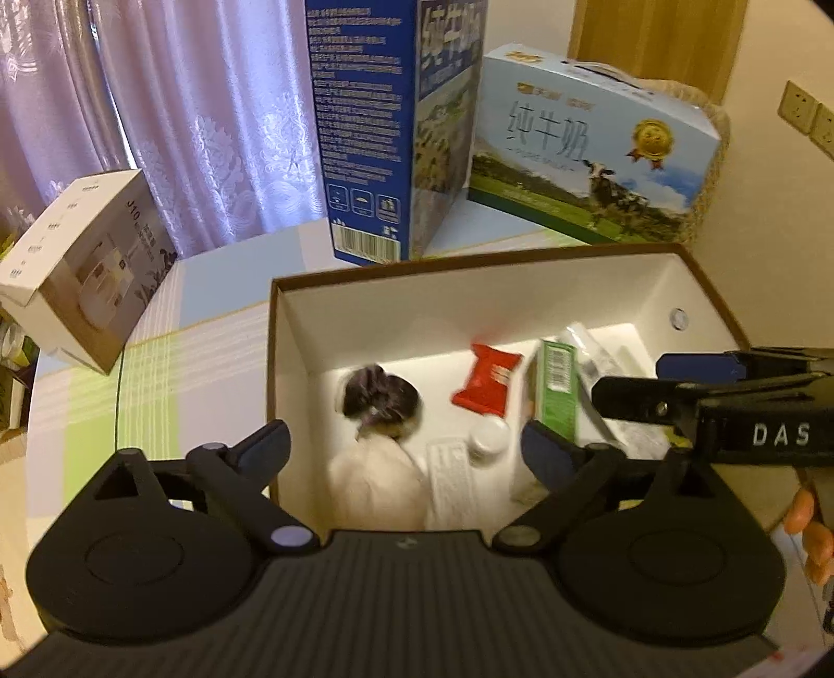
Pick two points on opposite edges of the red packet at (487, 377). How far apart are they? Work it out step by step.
Real span ~ 5.6 cm
Opposite edges: (476, 412), (496, 349)
Apparent span = sqrt((496 - 476)**2 + (412 - 349)**2) = 66 px
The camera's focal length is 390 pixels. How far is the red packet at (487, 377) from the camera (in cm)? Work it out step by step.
Distance from the camera = focal length * real span / apparent span = 390 * 5.6 / 66 = 33.1 cm
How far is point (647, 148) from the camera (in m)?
0.324
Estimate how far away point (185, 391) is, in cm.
31.6
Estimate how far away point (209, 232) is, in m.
1.254
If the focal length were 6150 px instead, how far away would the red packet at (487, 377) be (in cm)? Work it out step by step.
Distance from the camera = focal length * real span / apparent span = 6150 * 5.6 / 66 = 521.8 cm
